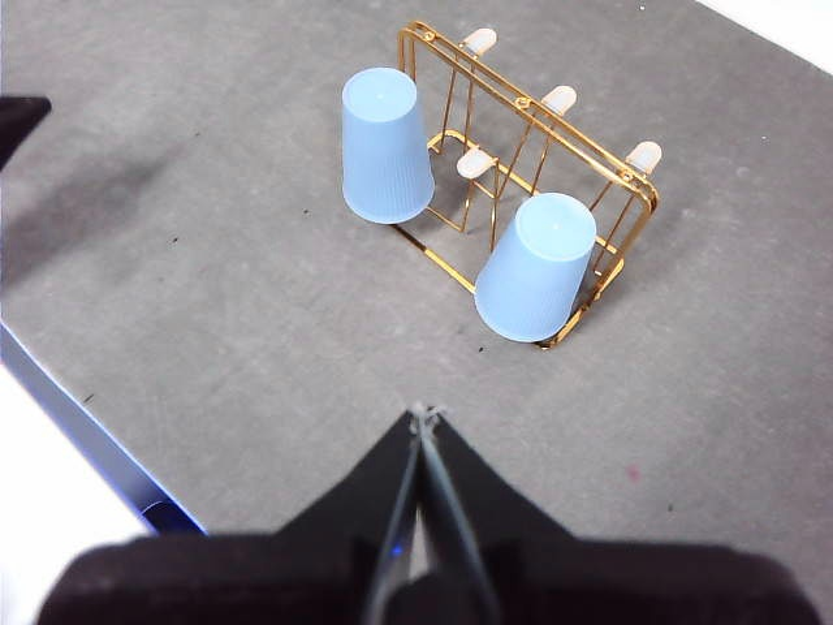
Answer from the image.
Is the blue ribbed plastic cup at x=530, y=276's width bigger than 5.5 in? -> Nope
